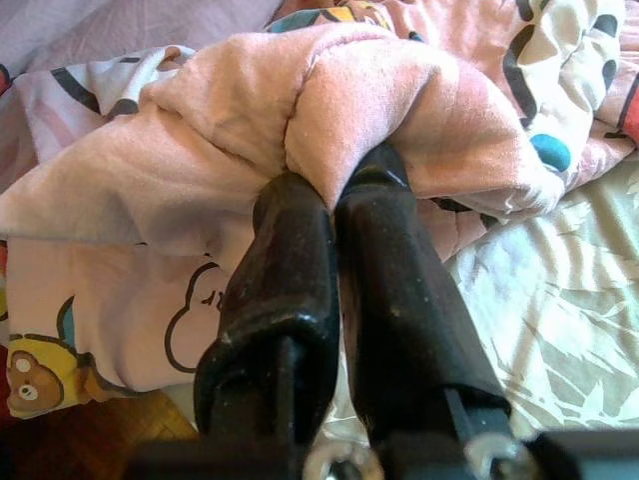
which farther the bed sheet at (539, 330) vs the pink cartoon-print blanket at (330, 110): the bed sheet
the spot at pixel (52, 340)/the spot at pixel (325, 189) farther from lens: the spot at pixel (52, 340)
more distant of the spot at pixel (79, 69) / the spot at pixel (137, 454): the spot at pixel (79, 69)
